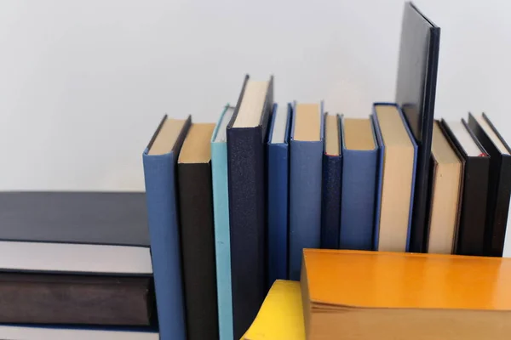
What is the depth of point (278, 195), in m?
0.49
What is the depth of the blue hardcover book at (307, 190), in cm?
47.6
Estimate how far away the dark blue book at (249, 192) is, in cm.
45.8
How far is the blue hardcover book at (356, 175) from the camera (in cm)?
47.5
